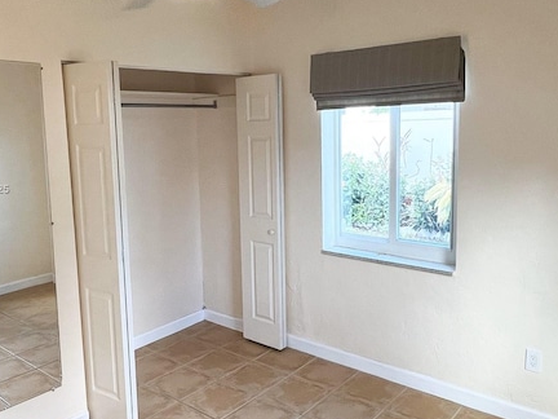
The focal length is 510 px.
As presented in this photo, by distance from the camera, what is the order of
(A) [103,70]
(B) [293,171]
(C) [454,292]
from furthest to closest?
(B) [293,171], (C) [454,292], (A) [103,70]

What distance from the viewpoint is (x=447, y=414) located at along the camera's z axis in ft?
9.93

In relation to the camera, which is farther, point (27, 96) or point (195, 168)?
point (195, 168)

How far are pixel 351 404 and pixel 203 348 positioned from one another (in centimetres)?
127

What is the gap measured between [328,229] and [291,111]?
2.83 ft

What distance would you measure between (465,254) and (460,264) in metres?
0.07

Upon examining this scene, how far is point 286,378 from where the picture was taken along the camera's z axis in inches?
136

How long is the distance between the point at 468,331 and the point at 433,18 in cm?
180

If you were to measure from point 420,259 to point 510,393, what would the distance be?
0.88 m

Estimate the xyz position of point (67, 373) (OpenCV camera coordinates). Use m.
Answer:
(-1.16, 0.90, 2.81)

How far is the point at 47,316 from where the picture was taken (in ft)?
8.89

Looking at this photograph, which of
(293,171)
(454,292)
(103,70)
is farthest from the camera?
(293,171)

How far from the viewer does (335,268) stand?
3.55m

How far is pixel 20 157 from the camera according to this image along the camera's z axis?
2538 millimetres

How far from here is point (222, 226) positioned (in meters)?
4.20

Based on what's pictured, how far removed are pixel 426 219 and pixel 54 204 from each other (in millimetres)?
2183

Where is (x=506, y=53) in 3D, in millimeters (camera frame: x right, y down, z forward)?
(1190, -817, 2715)

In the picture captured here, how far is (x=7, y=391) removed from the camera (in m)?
2.58

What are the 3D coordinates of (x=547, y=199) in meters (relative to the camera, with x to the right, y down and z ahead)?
(1.36, -0.05, 2.69)

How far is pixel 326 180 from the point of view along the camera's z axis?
3.55 m

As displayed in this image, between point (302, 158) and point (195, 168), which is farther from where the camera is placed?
point (195, 168)

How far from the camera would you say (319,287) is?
144 inches

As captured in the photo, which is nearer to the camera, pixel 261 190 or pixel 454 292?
pixel 454 292
